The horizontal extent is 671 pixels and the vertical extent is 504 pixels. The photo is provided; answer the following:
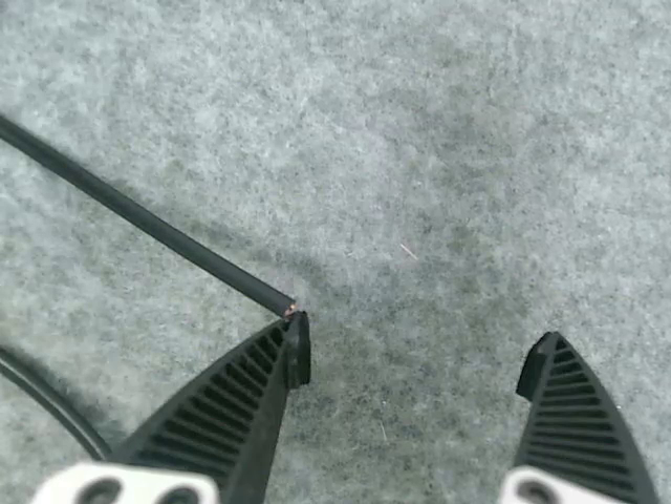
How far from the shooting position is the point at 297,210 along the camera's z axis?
0.497 feet

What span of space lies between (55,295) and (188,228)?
41 mm

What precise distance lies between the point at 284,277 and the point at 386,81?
76 millimetres

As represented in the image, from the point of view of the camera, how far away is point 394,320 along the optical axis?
15.3 cm

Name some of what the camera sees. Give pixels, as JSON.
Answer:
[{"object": "black cable", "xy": [151, 226]}]

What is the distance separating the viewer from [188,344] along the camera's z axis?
0.458 ft

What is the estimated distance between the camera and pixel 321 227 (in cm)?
15.2

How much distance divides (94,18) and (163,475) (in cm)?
13.8

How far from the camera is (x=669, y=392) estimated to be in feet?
0.558

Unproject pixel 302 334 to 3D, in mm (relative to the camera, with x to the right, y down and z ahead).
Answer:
(-7, 21, 116)

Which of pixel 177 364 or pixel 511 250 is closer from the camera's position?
pixel 177 364

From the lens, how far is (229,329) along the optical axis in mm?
142

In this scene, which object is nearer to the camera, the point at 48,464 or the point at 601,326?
the point at 48,464

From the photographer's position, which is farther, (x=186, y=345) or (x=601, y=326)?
(x=601, y=326)

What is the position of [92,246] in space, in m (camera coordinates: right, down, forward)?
(-0.069, 0.000, 0.139)

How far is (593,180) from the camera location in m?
0.176

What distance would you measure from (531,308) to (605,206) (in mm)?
50

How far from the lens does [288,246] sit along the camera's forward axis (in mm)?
149
